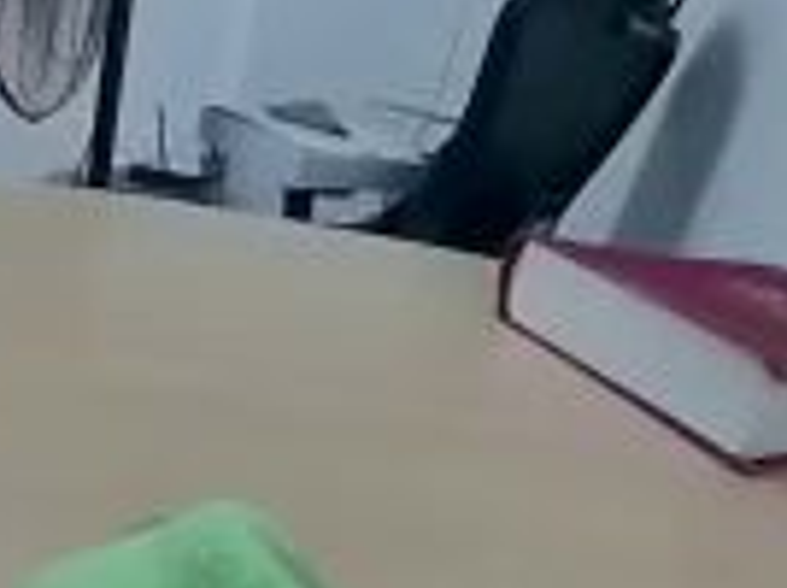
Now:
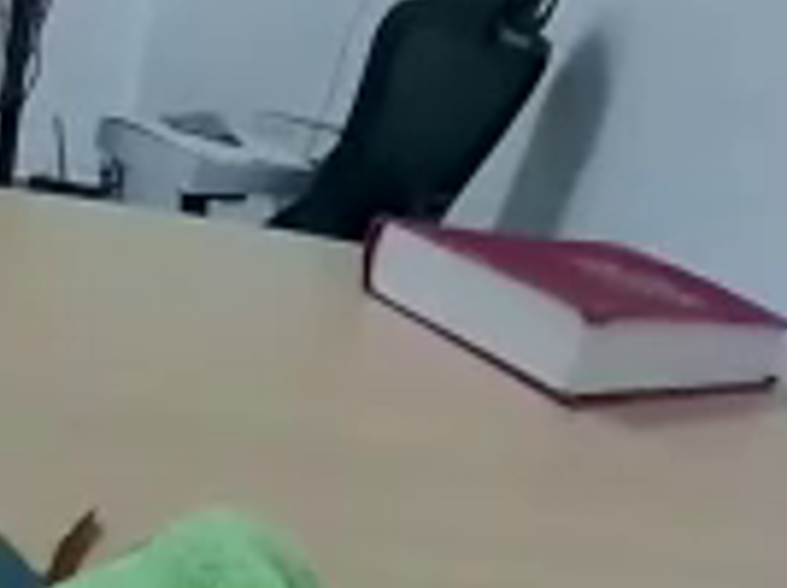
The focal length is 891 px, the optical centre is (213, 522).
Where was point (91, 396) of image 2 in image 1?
[181, 469]
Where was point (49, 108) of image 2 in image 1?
[151, 95]
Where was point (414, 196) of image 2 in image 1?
[533, 194]
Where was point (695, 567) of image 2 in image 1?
out of view
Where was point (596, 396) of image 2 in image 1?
[771, 460]
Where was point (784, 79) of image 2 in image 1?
out of view
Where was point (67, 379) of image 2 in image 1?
[153, 443]
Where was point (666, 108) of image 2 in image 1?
out of view
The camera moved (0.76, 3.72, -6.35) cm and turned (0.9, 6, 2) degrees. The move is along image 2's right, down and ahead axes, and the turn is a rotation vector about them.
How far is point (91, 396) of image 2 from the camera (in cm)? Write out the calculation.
Match in image 1: (181, 469)
Lens distortion: small
Without the rotation = (181, 469) rotated by (-0.9, -6, -2) degrees = (85, 485)
Shift in y = 485 - 396 = 89 px
Pixels from centre = 485 - 522 = -37 px
Depth = (focal length * move down - pixels from centre * move ahead) / shift = (891 * 3.72 - (-37) * (-6.35)) / 89 = (3314.52 - 234.95) / 89 = 3079.57 / 89 = 34.6 cm
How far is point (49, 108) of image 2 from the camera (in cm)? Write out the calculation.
Match in image 1: (151, 95)
Lens distortion: too large to triangulate
Depth ≈ 232.5 cm
